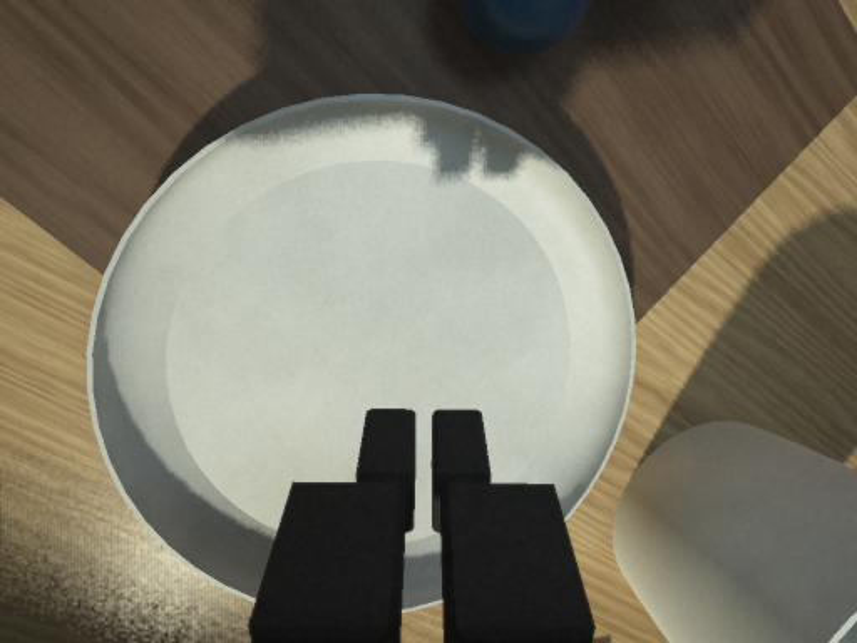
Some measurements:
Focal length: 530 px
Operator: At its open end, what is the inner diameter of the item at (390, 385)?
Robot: 16.7 cm
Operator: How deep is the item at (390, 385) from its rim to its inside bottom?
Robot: 1.5 cm
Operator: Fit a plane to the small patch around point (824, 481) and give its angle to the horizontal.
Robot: 89 degrees
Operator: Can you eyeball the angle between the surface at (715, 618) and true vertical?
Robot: 1 degree
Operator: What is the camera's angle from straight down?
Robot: 18 degrees
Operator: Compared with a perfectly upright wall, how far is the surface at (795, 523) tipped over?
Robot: 1 degree
